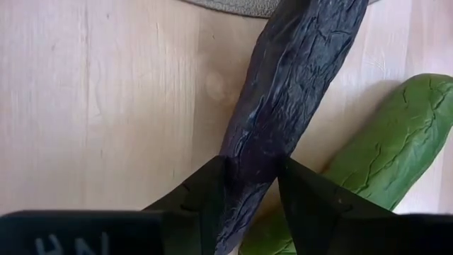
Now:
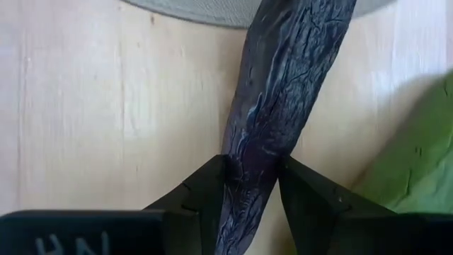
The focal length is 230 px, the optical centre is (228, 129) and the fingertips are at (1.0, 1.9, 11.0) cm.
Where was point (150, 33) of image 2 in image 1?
[122, 5]
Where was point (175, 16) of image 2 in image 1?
out of view
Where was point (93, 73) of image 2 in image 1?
[51, 42]
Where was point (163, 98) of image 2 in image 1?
[134, 78]
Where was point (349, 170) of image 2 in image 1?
[316, 161]
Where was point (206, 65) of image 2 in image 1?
[184, 47]
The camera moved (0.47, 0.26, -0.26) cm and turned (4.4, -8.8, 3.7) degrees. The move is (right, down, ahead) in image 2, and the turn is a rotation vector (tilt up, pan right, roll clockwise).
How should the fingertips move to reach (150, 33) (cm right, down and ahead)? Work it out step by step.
In image 1: (122, 5)
Lens distortion: small, but the parallax is too slight for a reliable depth
Estimated depth ~ 10.4 cm
Right of the camera = (x - centre x) * depth / focal length = (150 - 228) * 10.4 / 230 = -3.5 cm
Down from the camera = (y - centre y) * depth / focal length = (33 - 129) * 10.4 / 230 = -4.3 cm
From the fingertips = (right, down, depth) - fingertips = (-3.5, -4.3, 10.4) - (1.0, 1.9, 11.0) = (-4.5, -6.2, -0.6) cm
Is that point where the fingertips would close? no
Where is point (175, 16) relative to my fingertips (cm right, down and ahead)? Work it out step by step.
In image 1: out of view, so can't triangulate
Estimated depth ~ 10.5 cm
Right of the camera = (x - centre x) * depth / focal length = (175 - 228) * 10.5 / 230 = -2.4 cm
Down from the camera = (y - centre y) * depth / focal length = (16 - 129) * 10.5 / 230 = -5.2 cm
From the fingertips = (right, down, depth) - fingertips = (-2.4, -5.2, 10.5) - (1.0, 1.9, 11.0) = (-3.4, -7.1, -0.5) cm
Is that point where the fingertips would close? no
